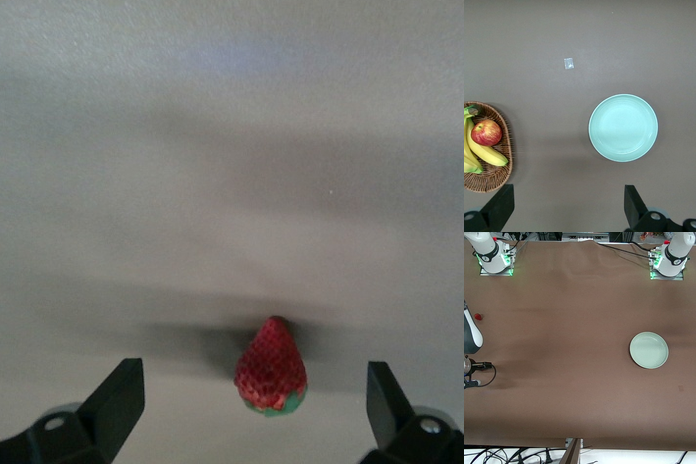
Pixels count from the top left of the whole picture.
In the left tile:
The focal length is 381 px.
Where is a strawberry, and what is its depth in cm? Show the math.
Position in the image: (270, 370)
Opposite edges: (255, 337), (285, 413)
Size in pixels = √((285 - 255)² + (413 - 337)²) = 82 px
Actual size ≈ 3.3 cm
Depth = focal length · actual size / size in pixels = 381 · 3.3 / 82 = 15.3 cm
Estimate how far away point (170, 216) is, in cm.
15.5
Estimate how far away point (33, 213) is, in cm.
15.5
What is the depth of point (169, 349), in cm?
17.6
